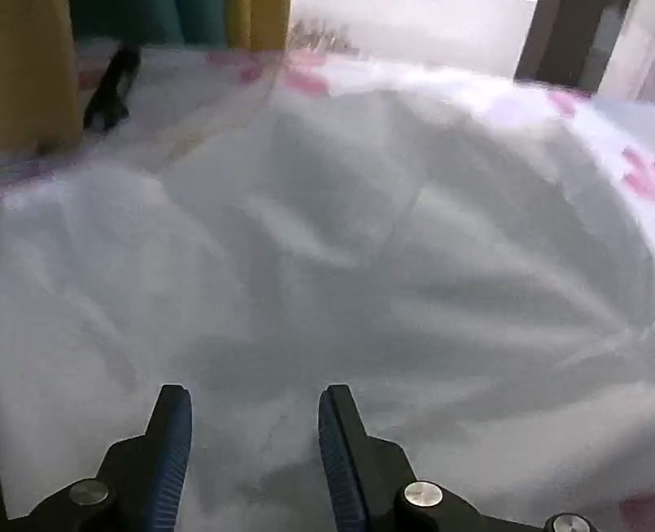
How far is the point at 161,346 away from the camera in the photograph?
13.0 centimetres

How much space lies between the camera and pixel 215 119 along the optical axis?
28.8 centimetres

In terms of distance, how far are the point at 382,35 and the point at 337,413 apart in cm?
181.3

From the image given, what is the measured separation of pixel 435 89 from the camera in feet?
1.207

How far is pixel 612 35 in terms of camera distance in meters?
0.464

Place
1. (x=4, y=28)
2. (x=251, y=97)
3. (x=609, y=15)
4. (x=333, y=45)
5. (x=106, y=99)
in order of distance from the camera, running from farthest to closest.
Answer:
(x=333, y=45), (x=609, y=15), (x=251, y=97), (x=106, y=99), (x=4, y=28)

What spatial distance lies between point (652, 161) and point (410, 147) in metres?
0.331

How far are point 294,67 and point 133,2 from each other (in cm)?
12.6

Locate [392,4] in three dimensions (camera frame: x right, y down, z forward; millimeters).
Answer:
(258, -924, 1615)

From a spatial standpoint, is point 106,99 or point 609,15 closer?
point 106,99

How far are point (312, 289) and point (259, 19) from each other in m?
0.266

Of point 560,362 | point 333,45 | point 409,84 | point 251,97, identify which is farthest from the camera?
point 333,45

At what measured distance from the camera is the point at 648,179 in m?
0.353

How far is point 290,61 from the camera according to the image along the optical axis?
0.358 metres

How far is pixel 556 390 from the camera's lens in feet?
0.456

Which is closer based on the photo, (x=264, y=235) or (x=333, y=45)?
(x=264, y=235)

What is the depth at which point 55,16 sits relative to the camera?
186mm

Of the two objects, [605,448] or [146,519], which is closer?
[146,519]

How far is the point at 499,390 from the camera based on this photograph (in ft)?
0.451

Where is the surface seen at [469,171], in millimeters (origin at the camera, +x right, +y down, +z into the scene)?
(54, -35, 183)

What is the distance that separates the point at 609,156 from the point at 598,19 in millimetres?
191

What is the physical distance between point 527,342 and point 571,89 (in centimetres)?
46.0

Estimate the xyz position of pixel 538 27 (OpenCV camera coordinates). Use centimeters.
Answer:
(23.0, -24.7, 45.5)
